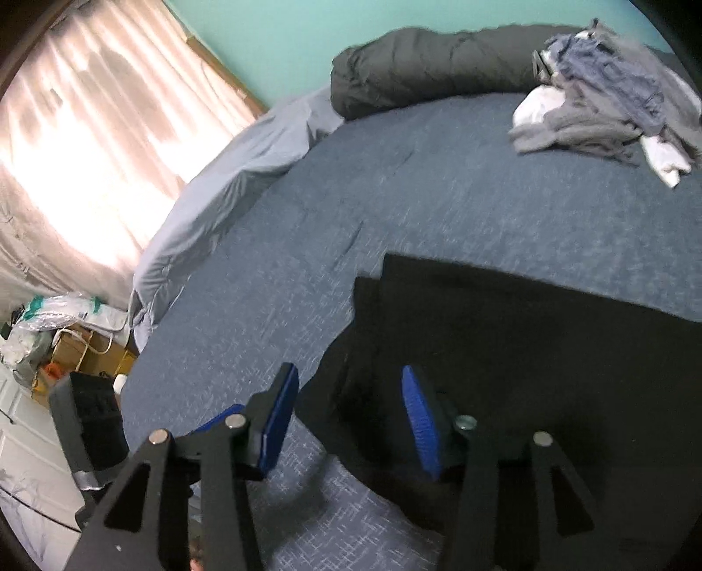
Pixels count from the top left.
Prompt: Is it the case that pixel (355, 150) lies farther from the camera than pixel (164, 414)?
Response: Yes.

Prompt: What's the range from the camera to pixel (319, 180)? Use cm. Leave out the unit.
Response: 58.0

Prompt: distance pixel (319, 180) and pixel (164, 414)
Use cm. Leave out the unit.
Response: 57.5

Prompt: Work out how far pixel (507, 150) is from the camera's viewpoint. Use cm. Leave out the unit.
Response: 33.0

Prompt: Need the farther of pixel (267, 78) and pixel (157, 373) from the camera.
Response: pixel (267, 78)

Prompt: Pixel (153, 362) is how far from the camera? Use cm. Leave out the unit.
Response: 46.0

